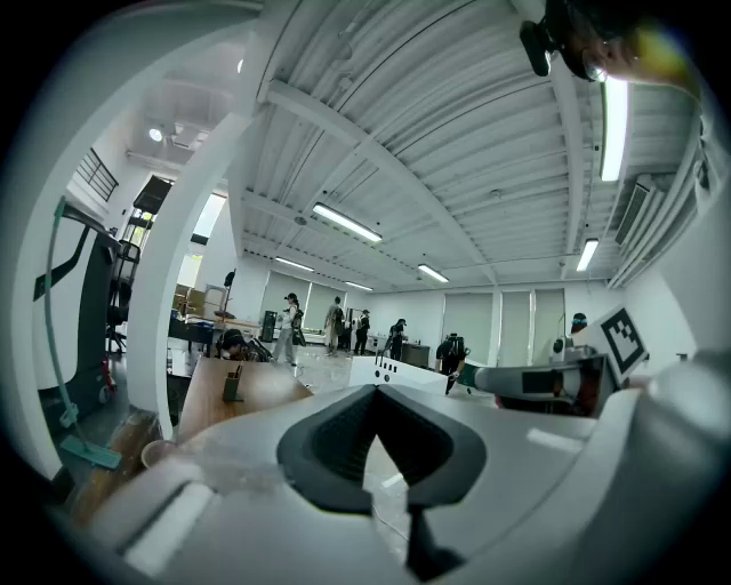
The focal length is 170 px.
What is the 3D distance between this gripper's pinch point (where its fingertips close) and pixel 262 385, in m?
0.96

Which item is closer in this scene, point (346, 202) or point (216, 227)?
point (346, 202)

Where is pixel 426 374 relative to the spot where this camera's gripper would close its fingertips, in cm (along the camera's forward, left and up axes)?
(215.9, -79.6, -105.5)

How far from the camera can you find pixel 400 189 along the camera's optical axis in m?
2.00

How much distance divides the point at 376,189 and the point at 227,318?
3794 mm

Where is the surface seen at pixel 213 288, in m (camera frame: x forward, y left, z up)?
(4.367, 4.971, 0.247)

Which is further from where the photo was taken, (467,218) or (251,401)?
(467,218)

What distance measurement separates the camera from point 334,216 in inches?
87.89

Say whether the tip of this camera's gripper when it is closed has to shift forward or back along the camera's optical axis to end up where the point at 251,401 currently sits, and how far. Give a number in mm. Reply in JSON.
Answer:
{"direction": "forward", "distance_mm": 470}

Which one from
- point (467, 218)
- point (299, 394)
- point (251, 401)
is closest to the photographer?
point (251, 401)

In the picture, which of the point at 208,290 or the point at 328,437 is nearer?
the point at 328,437

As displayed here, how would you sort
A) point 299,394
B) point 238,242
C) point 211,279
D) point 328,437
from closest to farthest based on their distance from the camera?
point 328,437, point 299,394, point 238,242, point 211,279

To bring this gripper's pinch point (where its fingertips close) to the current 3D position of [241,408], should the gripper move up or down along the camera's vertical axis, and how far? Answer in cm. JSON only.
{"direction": "down", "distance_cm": 38.1}

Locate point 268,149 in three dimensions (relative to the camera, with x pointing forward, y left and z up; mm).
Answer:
(1516, 1206, 1763)

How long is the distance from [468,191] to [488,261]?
6.819 ft

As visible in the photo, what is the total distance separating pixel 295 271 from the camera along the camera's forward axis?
17.744 ft

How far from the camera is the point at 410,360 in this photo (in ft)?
16.61

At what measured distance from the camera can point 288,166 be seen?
180.5 centimetres

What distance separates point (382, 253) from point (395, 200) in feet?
5.55

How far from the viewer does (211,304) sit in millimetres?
4207

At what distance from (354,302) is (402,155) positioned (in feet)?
15.20

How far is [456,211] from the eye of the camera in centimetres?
215.6

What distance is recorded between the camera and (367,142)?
1.22 meters

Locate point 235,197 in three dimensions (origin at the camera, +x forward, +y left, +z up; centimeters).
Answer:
(204.4, 205.8, 152.6)

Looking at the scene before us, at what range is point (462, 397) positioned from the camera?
2.83m

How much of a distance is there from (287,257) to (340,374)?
3412 millimetres

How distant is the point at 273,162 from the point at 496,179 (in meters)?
2.70
